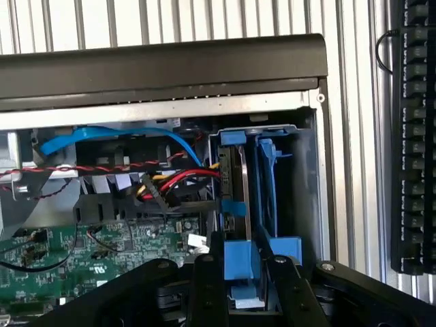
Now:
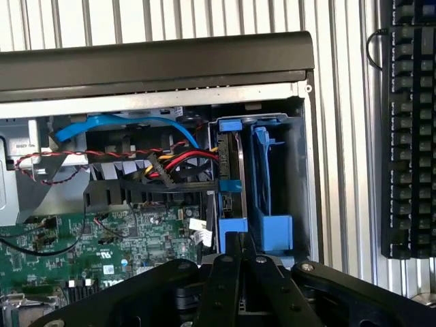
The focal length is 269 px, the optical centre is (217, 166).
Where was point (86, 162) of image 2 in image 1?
[75, 175]
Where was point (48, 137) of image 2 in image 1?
[31, 150]
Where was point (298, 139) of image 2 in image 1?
[307, 152]
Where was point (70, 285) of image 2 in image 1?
[61, 303]
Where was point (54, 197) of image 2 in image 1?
[45, 208]
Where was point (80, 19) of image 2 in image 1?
[72, 19]
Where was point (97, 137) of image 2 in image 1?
[88, 148]
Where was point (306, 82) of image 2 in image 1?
[318, 90]
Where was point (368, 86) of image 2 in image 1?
[377, 90]
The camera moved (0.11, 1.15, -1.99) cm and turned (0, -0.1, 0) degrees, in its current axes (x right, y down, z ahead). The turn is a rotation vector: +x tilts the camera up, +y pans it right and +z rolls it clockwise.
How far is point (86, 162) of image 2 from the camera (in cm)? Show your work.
Match in image 1: (75, 175)
Lens distortion: small
Corrected for the turn = (75, 175) rotated by (0, 0.1, 0) degrees = (76, 175)
Shift in y = 175 - 162 = 13 px
Pixels from centre = 175 - 166 = 9 px
Depth = (focal length × move down - pixels from centre × move ahead) / shift = (269 × 1.15 - 9 × (-1.99)) / 13 = (309.35 - (-17.91)) / 13 = 327.26 / 13 = 25.2 cm
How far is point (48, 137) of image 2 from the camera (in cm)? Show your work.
Match in image 1: (31, 150)
Lens distortion: small
Corrected for the turn = (31, 150) rotated by (0, 0.1, 0) degrees = (32, 150)
Shift in x = 32 - 48 = -16 px
Pixels from centre = 32 - 217 = -185 px
Depth = (focal length × move right - pixels from centre × move ahead) / shift = (269 × 0.11 - (-185) × (-1.99)) / (-16) = (29.59 - 368.15) / (-16) = -338.56 / (-16) = 21.2 cm
